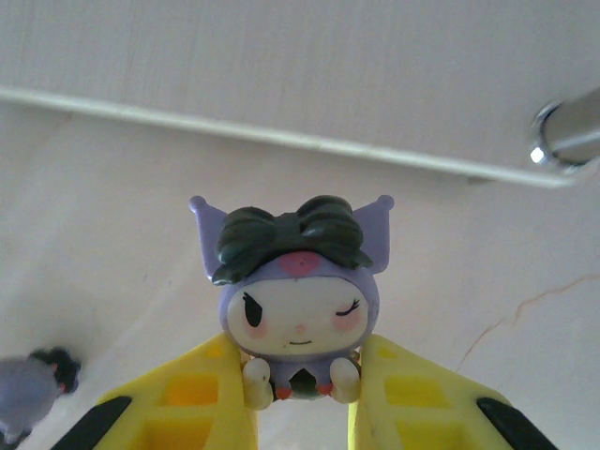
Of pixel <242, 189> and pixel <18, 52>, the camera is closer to pixel <18, 52>.
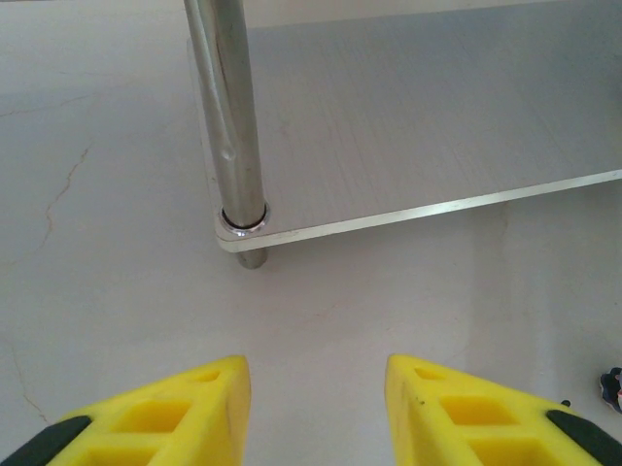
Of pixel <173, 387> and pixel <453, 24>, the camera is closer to pixel <173, 387>.
